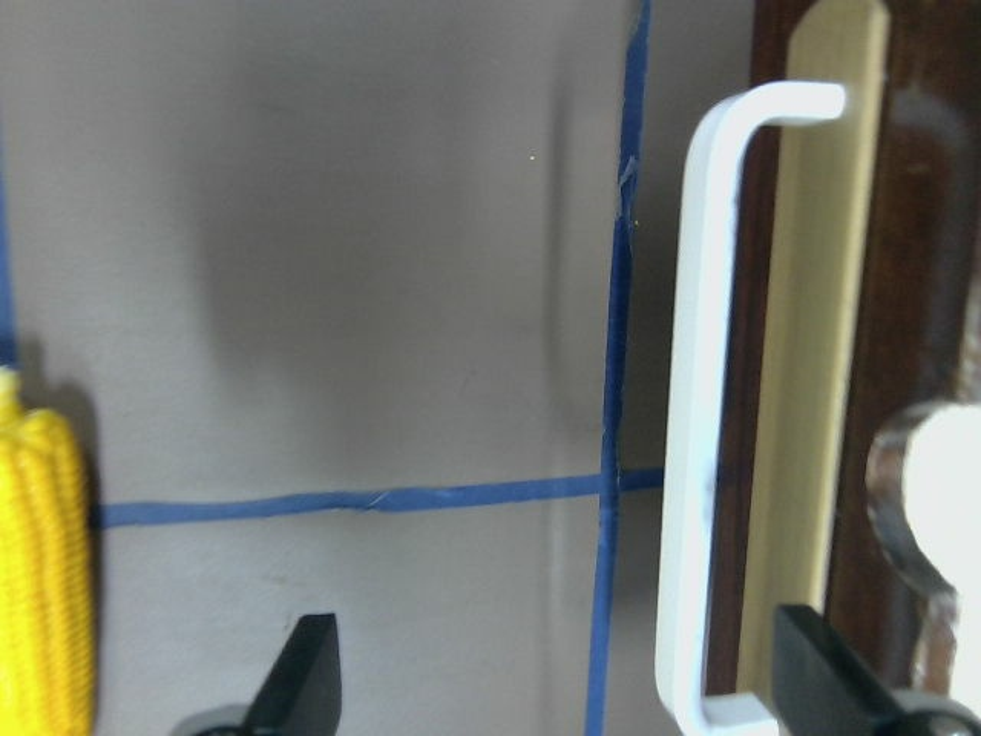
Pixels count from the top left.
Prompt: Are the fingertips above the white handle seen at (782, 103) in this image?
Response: no

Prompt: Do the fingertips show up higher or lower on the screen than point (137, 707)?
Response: higher

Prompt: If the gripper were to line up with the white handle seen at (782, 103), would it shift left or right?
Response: right

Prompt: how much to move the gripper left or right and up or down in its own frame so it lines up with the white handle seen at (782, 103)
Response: right by 5.0 cm / up by 11.5 cm

